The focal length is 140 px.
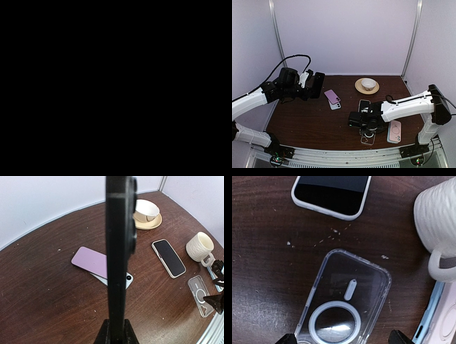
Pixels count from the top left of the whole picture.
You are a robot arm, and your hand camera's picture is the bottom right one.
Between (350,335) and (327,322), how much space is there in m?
0.031

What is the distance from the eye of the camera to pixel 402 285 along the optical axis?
6.37 inches

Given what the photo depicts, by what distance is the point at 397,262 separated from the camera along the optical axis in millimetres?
161

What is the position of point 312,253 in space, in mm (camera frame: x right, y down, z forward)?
(-31, -6, 140)

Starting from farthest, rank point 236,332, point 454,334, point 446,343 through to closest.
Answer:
1. point 454,334
2. point 446,343
3. point 236,332

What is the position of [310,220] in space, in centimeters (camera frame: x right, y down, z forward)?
(-3.4, -4.0, 14.1)

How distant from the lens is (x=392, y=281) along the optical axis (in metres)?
0.159

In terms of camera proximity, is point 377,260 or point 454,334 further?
point 454,334

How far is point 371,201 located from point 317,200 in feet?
0.208

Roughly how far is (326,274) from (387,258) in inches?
2.73

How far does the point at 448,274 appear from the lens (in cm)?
12.0

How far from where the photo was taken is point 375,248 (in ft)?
0.509

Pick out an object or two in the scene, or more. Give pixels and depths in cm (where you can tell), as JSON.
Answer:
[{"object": "white case", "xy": [333, 185], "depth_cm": 13.7}, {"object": "pink case", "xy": [446, 319], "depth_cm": 15.3}, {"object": "white ribbed mug", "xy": [448, 222], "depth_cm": 11.7}, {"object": "clear phone case", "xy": [344, 307]}]

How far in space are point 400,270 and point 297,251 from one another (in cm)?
11.8

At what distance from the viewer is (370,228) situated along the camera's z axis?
0.507ft

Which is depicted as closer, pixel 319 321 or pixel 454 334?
pixel 319 321

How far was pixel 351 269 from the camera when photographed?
14.8 cm

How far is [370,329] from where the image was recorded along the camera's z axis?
0.496 feet
